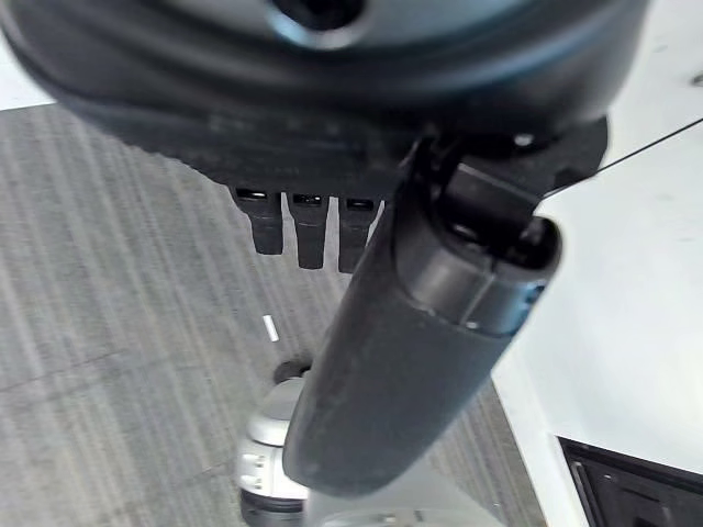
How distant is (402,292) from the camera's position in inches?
2.27

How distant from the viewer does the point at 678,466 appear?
0.469 metres

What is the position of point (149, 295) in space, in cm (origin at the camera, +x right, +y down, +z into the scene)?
(-35.3, 3.0, 54.9)

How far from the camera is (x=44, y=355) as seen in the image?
49.7 centimetres

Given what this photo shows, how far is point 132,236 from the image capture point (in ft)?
1.817

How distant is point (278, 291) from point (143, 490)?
1.166 ft

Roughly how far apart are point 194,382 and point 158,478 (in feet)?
0.470

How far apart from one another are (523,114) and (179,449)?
25.19 inches

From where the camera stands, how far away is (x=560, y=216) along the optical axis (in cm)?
49.4

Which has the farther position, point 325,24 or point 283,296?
point 283,296

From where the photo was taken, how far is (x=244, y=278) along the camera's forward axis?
1.940 feet

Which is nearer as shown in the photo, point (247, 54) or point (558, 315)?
point (247, 54)

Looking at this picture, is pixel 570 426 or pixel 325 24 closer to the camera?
pixel 325 24

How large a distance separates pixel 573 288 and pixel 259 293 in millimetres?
516

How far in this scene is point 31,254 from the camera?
51.2cm

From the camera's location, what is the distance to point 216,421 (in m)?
0.546

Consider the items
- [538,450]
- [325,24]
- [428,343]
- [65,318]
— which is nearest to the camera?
[325,24]

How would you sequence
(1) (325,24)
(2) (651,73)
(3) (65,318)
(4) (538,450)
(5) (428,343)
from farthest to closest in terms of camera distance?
(4) (538,450), (3) (65,318), (2) (651,73), (5) (428,343), (1) (325,24)

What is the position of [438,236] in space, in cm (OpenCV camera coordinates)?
(1.1, -0.6, 5.3)

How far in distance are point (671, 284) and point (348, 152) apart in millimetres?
501

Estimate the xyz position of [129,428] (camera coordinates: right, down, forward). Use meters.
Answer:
(-0.359, 0.229, 0.509)

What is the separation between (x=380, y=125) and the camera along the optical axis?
51 millimetres

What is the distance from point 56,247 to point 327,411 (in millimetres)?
656
